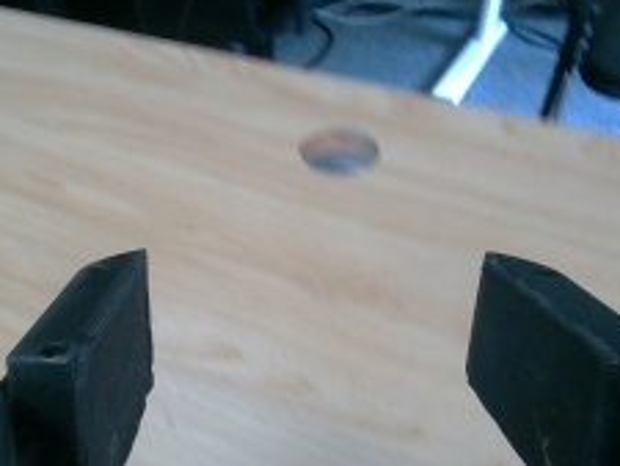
Relative to the camera, point (161, 197) sits at a depth of 35 centimetres.
Given point (268, 56) and point (235, 359), the farther one from the lens is point (268, 56).
The depth at point (56, 9) is 150 centimetres.
Between point (133, 282) and point (425, 301), the one that lies farther from the camera is point (425, 301).
The image puts point (125, 161) at a depth of 38 centimetres.
Taking depth into account, point (56, 9) and point (125, 161) are 134 centimetres apart.
